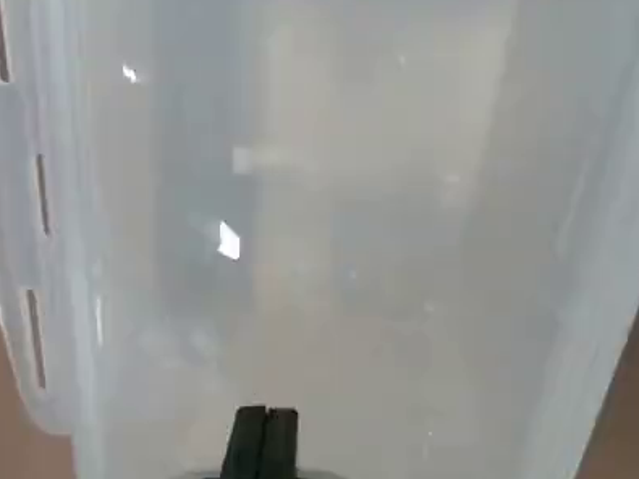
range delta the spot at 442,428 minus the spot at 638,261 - 2 inches
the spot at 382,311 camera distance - 12 inches
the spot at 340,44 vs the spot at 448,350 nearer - the spot at 340,44
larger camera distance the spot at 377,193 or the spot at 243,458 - the spot at 377,193
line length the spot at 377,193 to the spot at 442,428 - 5 inches
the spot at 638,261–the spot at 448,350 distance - 4 inches
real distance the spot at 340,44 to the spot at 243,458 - 7 inches
